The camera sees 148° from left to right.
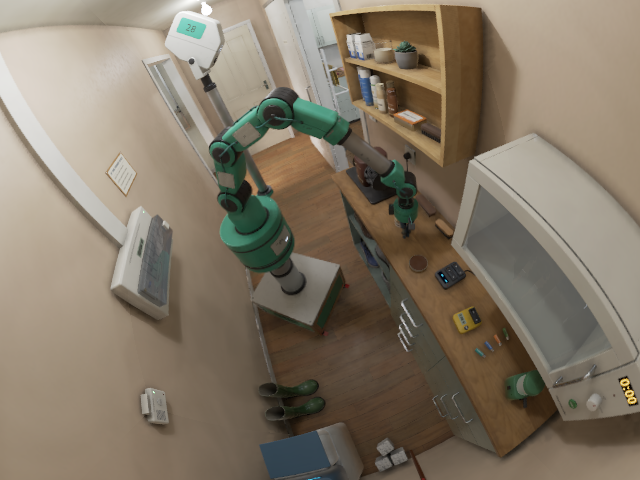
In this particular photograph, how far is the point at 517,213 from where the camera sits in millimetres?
350

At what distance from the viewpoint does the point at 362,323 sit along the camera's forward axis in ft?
5.814

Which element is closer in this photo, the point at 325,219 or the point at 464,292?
the point at 464,292

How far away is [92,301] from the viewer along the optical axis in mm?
529

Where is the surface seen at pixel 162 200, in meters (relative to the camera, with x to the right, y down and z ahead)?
(-0.923, -0.231, 1.240)

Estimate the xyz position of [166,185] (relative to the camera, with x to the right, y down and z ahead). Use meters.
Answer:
(-0.978, -0.347, 1.347)

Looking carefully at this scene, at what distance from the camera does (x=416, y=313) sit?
100.8 cm

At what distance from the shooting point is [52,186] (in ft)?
1.500

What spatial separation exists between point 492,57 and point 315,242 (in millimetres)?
2070

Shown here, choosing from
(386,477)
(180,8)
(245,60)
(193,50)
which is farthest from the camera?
(245,60)

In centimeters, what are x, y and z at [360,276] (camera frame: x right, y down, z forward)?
(33.5, 30.2, 201.9)

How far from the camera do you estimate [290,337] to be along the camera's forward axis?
6.052 feet

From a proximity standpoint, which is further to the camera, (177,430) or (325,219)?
(325,219)

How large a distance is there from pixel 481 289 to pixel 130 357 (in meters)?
1.332

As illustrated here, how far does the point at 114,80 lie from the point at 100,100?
31.0 centimetres

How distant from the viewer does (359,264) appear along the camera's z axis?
209.1 cm

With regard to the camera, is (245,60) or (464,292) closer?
(464,292)

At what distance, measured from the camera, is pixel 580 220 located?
0.888 ft

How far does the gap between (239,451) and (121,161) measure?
1.490m

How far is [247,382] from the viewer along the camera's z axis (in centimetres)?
126.6

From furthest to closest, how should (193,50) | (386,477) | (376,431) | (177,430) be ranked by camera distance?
(376,431)
(386,477)
(193,50)
(177,430)

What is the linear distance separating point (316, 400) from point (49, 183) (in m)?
1.844

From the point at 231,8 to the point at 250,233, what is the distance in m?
3.318
